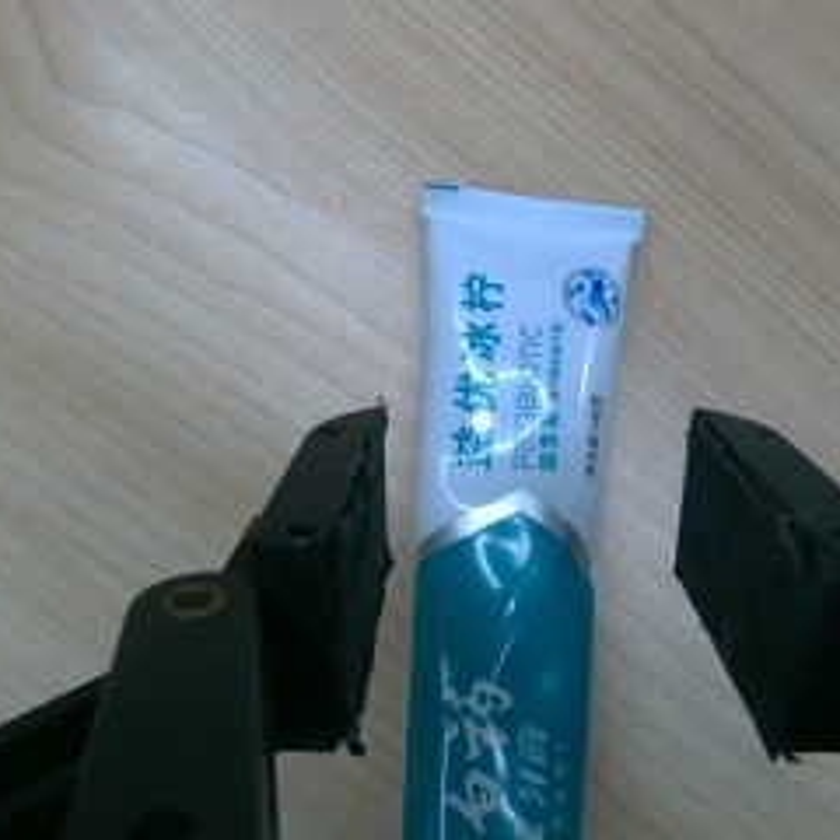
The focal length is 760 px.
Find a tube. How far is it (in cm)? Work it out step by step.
Pixel: (519, 526)
Edges: (416, 510), (598, 517)
Apparent span = sqrt((598 - 416)^2 + (517 - 510)^2) = 182 px
True span ≈ 3.5 cm
Distance = focal length * true span / apparent span = 760 * 3.5 / 182 = 14.6 cm
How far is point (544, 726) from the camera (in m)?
0.133
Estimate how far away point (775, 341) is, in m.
0.165
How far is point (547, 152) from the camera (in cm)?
16.8
